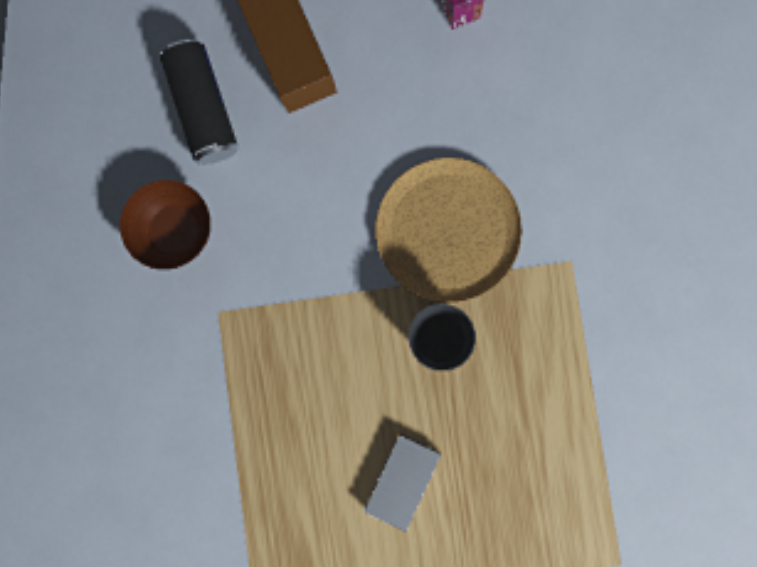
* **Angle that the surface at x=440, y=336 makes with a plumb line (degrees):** 90
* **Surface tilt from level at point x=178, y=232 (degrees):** 1
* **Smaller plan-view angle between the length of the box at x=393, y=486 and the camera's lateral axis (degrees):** 65
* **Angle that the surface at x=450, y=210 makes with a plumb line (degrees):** 90
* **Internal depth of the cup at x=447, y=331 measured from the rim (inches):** 3
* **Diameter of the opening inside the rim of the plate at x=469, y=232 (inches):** 6
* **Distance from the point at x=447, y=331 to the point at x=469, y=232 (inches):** 5
